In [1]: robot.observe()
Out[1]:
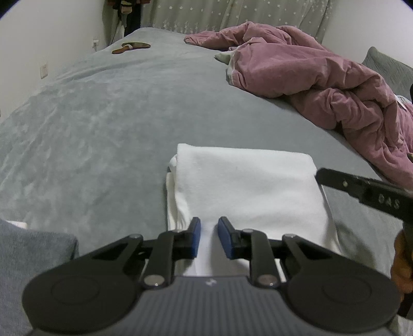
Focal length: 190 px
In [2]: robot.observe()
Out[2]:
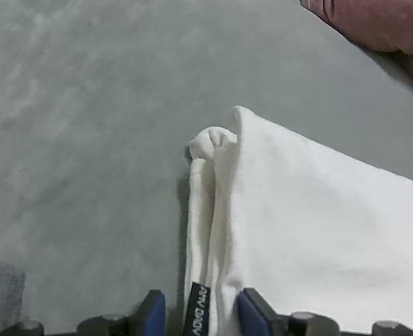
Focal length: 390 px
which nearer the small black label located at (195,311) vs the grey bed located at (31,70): The small black label
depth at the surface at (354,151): 305 mm
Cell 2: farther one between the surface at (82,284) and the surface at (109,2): The surface at (109,2)
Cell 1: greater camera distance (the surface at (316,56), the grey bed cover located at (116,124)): The surface at (316,56)
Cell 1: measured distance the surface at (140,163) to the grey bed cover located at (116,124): 87 mm
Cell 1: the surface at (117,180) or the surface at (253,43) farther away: The surface at (253,43)
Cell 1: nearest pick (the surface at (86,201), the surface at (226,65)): The surface at (86,201)
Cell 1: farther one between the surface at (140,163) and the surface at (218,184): The surface at (140,163)
